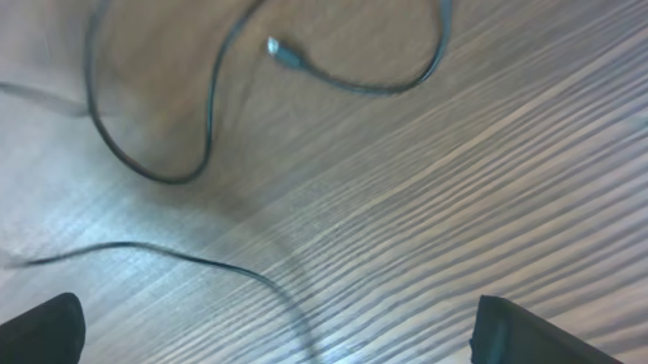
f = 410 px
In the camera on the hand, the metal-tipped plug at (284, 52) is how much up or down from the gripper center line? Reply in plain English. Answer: Aligning the fingers with the metal-tipped plug at (284, 52), as seen in the wrist camera, takes a vertical move of 29 mm up.
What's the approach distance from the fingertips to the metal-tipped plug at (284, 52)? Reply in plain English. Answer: Moving straight along its axis, the tool tip reaches the level of the metal-tipped plug at (284, 52) after 183 mm.
